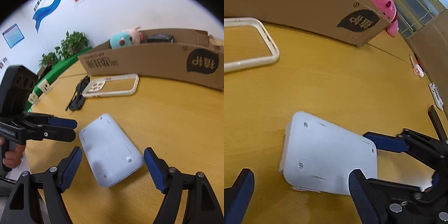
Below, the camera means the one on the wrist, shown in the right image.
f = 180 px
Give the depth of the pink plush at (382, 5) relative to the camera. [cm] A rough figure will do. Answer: 51 centimetres
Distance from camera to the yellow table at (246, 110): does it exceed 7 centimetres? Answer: Yes
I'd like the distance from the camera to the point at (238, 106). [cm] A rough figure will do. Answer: 14 centimetres
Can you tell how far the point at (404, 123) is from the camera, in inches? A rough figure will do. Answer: 13 inches
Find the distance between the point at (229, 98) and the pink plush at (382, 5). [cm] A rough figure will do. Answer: 57 centimetres
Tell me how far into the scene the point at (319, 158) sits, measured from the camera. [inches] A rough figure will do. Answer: 6 inches
